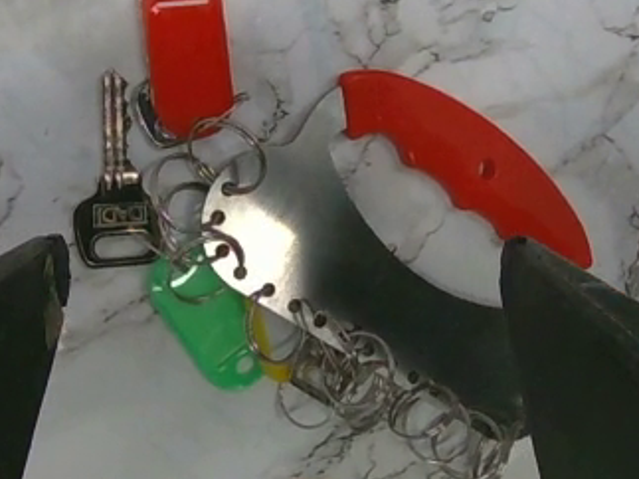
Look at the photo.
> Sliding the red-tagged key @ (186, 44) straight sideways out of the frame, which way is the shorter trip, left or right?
Left
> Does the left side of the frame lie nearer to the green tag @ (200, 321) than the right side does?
Yes
